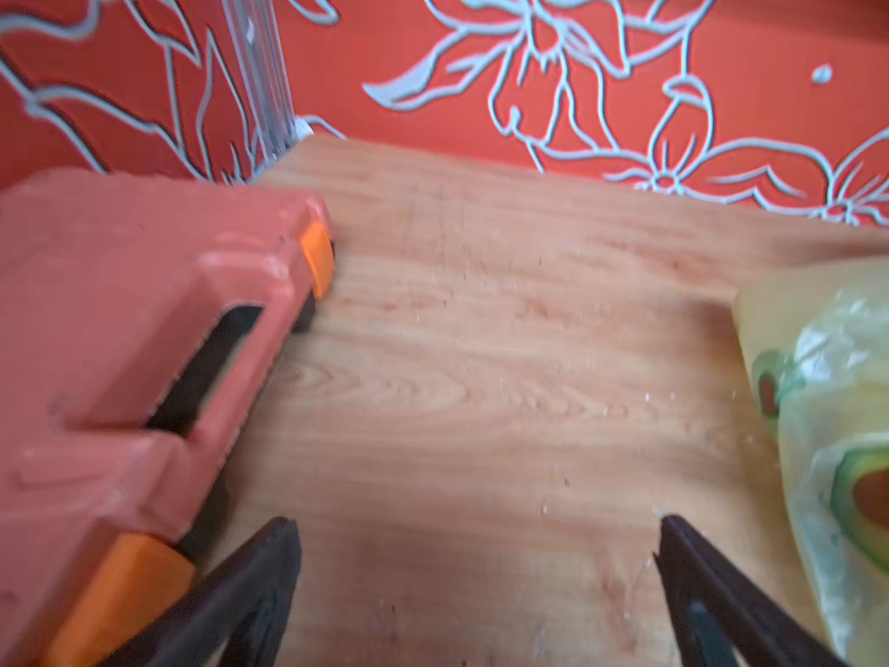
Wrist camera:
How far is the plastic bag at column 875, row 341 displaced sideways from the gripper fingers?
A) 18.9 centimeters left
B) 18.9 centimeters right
B
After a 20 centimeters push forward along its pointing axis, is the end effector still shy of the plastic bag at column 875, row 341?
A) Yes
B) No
B
